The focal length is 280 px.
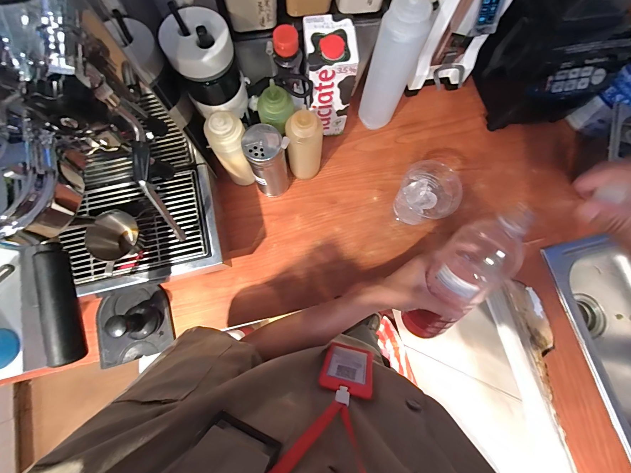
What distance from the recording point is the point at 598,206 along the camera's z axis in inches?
8.05

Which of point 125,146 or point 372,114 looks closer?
point 125,146

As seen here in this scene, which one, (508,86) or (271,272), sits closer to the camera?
(271,272)

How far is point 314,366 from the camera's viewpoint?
1.254ft

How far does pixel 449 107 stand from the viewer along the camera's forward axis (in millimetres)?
612

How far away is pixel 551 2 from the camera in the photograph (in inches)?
18.49

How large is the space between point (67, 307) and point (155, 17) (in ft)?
1.224

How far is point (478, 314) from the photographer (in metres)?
0.634

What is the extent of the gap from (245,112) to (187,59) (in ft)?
0.472

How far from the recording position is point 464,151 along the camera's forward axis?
1.926ft

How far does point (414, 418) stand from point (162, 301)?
44.7cm

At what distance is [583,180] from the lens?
21.3cm

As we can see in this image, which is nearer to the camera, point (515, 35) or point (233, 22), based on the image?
point (233, 22)

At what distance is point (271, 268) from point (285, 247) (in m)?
0.048

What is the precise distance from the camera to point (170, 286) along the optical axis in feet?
1.665

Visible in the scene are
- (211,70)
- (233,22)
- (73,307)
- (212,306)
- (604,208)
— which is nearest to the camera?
(604,208)

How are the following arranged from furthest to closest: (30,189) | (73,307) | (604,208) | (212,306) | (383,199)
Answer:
(383,199)
(212,306)
(73,307)
(30,189)
(604,208)

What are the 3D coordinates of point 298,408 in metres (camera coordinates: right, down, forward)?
(-0.018, 0.184, 0.293)

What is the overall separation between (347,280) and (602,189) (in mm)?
371

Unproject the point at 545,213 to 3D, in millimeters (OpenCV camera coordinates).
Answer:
(462, -46, 553)

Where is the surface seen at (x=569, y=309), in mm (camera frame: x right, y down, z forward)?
(483, 138, 522)

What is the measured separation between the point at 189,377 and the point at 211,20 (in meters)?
0.424

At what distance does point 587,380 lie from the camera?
1.622 feet
